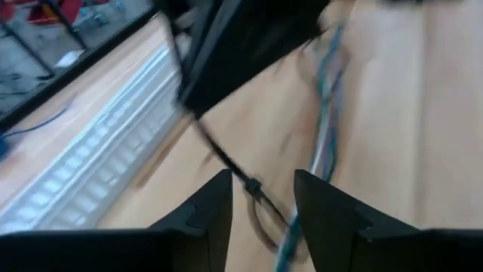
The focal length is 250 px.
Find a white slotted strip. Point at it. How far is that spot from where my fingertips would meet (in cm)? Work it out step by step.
Where the fingertips would meet: pixel (266, 181), depth ≈ 11.0 cm
White slotted strip: pixel (66, 200), depth ≈ 20.0 cm
Forward = object depth − fingertip depth = 20.0 − 11.0 = 9.0 cm
Right of the fingertips ≈ -15.7 cm
Down from the fingertips ≈ 3.2 cm
Straight-line distance = √(forward² + right² + down²) = √(9.0² + (-15.7)² + 3.2²) = 18.4 cm
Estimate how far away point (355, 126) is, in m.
0.220
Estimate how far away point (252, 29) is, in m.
0.118
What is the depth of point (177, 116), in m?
0.301
